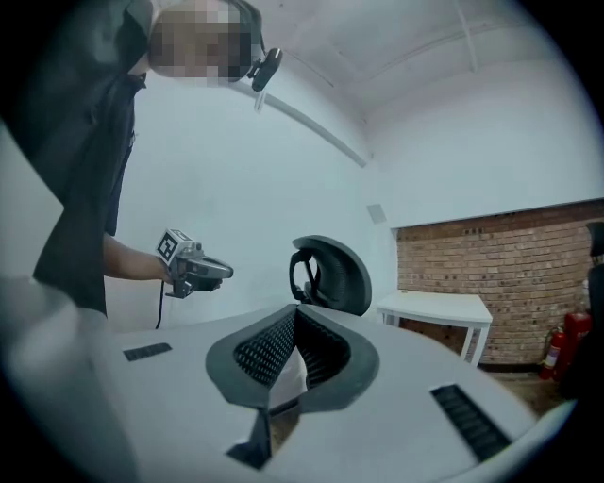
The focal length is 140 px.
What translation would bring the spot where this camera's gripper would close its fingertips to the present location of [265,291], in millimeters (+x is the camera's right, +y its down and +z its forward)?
(-168, 213, 552)

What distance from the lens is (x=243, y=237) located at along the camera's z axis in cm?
62.7

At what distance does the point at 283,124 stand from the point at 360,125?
47.90 inches

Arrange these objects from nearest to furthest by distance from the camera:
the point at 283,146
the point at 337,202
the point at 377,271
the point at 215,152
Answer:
the point at 215,152
the point at 283,146
the point at 337,202
the point at 377,271

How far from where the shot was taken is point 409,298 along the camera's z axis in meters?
0.961

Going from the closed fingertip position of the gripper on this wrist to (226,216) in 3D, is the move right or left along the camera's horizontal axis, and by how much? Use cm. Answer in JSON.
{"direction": "left", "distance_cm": 33.0}

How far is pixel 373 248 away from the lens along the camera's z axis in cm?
133.2

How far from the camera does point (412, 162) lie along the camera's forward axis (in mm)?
1130

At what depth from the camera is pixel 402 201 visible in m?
1.217

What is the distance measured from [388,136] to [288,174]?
4.743 feet

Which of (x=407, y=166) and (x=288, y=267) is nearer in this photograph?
(x=288, y=267)

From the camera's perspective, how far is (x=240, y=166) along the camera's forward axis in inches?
25.38

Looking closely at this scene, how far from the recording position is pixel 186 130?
48.3cm

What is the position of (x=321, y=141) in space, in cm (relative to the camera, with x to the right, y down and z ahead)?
(16.2, -78.7, 104.0)

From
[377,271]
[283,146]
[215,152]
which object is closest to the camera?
[215,152]

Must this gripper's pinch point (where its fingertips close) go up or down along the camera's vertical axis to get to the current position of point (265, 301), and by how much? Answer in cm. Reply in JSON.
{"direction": "down", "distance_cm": 26.0}

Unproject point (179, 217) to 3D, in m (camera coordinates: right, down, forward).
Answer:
(-0.495, -0.081, 0.473)

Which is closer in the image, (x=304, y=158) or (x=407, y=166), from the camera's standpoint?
(x=304, y=158)

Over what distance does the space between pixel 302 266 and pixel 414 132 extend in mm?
1797

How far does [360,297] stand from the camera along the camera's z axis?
0.763 feet

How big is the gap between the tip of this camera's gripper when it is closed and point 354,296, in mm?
179

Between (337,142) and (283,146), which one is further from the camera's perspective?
(337,142)

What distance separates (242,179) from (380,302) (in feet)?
4.081

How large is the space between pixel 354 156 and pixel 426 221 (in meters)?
0.930

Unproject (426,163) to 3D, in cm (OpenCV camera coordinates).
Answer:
(121.3, -72.0, 103.3)

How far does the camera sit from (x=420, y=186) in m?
1.086

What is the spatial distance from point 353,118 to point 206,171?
1.763m
